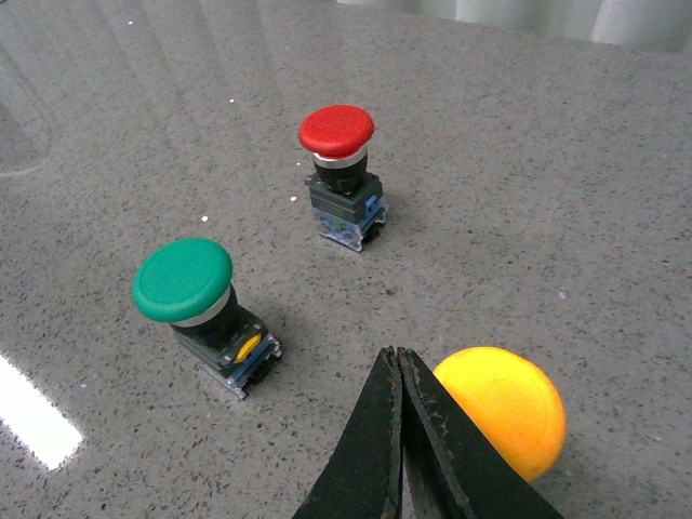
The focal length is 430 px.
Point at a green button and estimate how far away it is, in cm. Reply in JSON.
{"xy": [184, 278], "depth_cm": 16.9}
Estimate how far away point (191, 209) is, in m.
0.309
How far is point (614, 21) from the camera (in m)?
0.396
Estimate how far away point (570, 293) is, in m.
0.232
